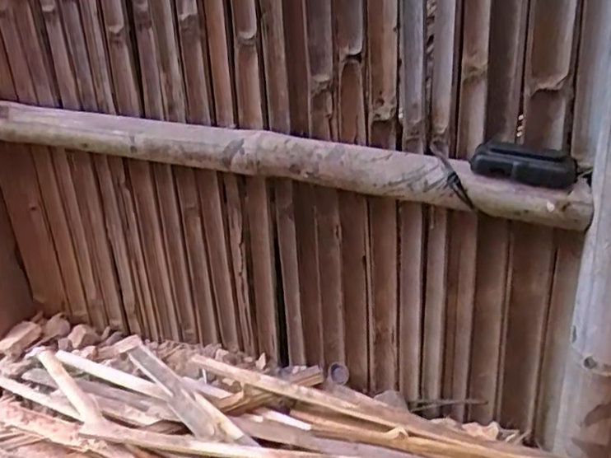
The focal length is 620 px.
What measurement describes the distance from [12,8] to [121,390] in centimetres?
67.6

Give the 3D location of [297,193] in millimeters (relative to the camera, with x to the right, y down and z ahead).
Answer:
(-11, -48, 832)

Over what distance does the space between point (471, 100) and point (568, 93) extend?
0.342ft

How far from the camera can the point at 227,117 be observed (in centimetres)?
83.9

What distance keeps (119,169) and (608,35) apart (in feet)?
2.28

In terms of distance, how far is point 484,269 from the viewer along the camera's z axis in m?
0.80

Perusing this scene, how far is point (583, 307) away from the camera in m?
0.70

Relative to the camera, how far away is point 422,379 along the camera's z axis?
2.916ft

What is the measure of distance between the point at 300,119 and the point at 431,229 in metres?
0.23

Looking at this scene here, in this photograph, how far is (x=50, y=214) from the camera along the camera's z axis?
3.464 ft

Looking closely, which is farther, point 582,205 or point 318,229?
point 318,229

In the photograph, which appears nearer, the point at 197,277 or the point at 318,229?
the point at 318,229

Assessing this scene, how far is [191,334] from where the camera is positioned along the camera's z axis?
1027 millimetres

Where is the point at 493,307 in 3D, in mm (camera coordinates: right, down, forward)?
(247, 103, 810)

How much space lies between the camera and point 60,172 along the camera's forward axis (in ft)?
3.35

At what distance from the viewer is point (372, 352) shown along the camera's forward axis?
914 millimetres

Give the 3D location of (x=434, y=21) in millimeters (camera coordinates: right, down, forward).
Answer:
(148, -238, 706)

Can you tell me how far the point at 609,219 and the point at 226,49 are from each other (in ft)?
1.63

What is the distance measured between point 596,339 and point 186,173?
0.57m

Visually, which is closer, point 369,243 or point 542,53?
point 542,53

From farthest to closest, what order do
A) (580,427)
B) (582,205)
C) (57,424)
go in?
(57,424), (580,427), (582,205)

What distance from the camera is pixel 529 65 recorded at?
0.68 meters

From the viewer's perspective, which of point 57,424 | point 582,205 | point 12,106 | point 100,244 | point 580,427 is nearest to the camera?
point 582,205
